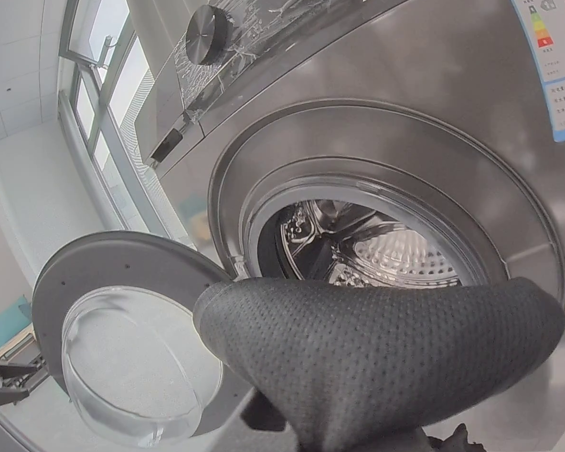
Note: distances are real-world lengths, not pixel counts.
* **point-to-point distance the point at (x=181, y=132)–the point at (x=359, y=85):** 252 mm
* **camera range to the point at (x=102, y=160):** 2856 mm
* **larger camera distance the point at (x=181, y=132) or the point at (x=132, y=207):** the point at (x=132, y=207)
